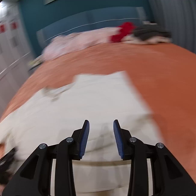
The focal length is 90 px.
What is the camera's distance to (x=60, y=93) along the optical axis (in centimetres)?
32.3

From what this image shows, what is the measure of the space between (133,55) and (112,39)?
60.3 cm

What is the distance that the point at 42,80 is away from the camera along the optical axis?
0.562 meters

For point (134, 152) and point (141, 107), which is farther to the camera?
point (141, 107)

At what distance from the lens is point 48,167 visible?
0.169 feet

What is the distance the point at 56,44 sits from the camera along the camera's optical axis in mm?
1034

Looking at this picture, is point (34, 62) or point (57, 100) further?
point (34, 62)

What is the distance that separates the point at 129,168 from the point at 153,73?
0.342 meters

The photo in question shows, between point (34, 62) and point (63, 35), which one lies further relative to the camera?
point (34, 62)

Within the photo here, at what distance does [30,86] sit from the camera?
0.559 meters

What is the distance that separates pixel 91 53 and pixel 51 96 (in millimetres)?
569

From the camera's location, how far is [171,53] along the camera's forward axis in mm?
451

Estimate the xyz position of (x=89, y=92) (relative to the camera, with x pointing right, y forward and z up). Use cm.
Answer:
(-2.5, 26.2, 1.5)

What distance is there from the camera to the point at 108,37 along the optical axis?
3.166ft

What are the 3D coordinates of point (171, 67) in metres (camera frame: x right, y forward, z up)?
(0.347, 0.318, 0.144)

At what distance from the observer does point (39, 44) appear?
4.464ft

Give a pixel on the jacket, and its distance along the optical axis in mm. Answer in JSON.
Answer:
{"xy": [93, 105], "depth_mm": 221}

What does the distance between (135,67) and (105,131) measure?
1.057ft
